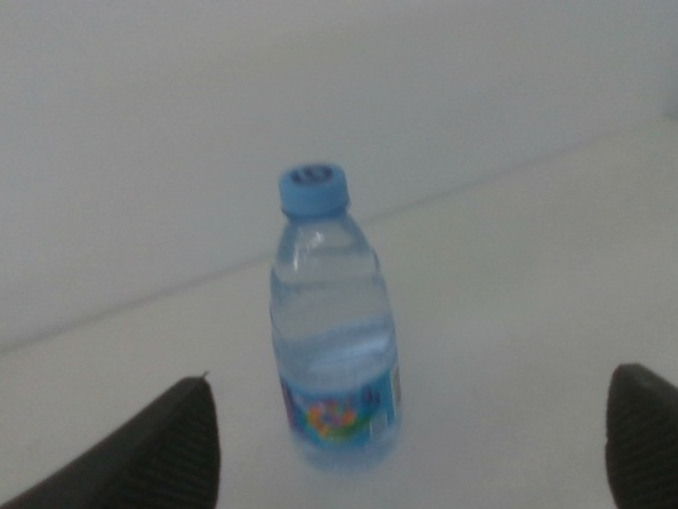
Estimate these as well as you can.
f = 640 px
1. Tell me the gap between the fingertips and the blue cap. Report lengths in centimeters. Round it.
19
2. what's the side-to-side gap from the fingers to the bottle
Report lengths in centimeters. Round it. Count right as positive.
-3
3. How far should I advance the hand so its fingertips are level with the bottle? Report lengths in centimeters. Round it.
18
